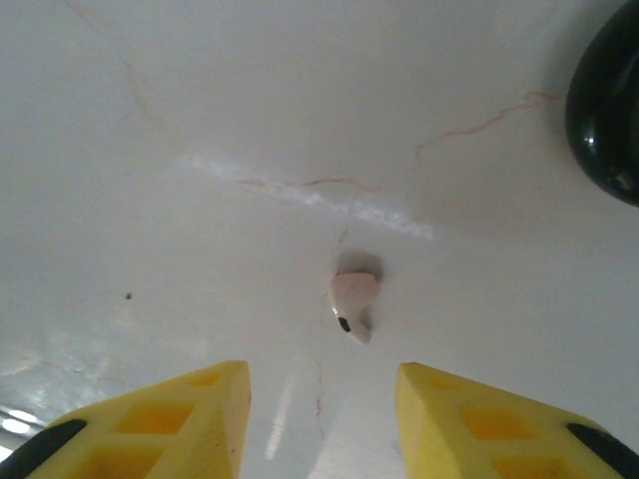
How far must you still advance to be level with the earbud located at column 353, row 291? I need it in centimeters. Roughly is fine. Approx. 4 cm.
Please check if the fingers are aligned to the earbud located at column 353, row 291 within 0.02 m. Yes.
